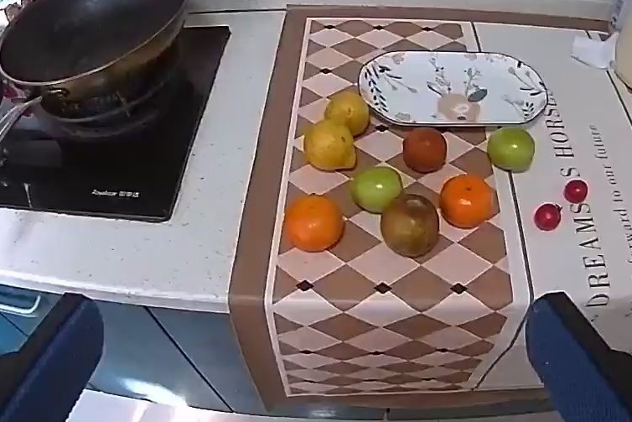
Which is the smaller physical object here, the orange located at 316,225 or the patterned oval plate located at 409,88?
The orange.
Image-space vertical direction of the black wok relative to the orange located at 316,225: up or down?
Up.
Seen from the wrist camera, is moving the black wok toward the orange located at 316,225 a move to the right or to the left?
Right.
